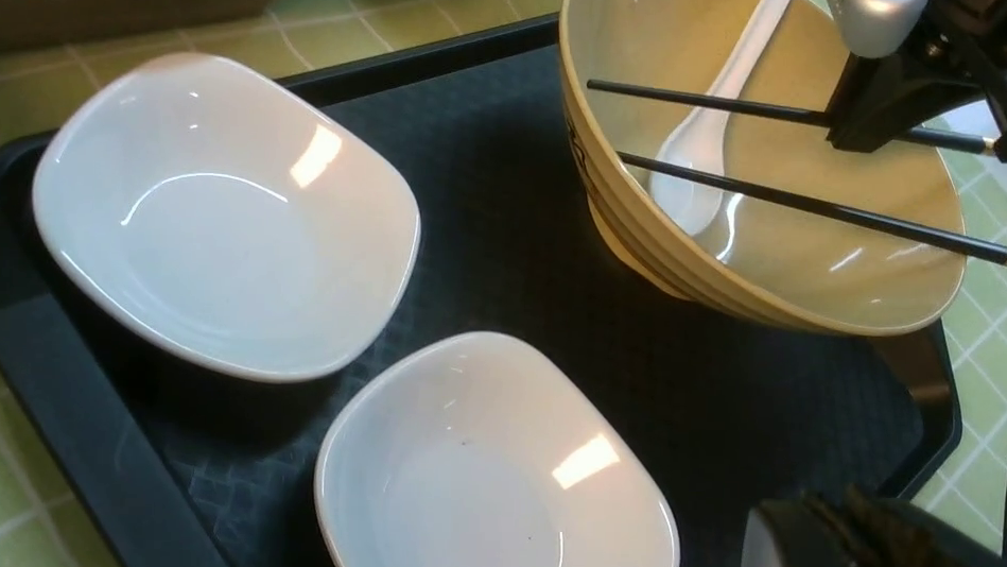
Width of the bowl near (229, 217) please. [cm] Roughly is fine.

13 cm

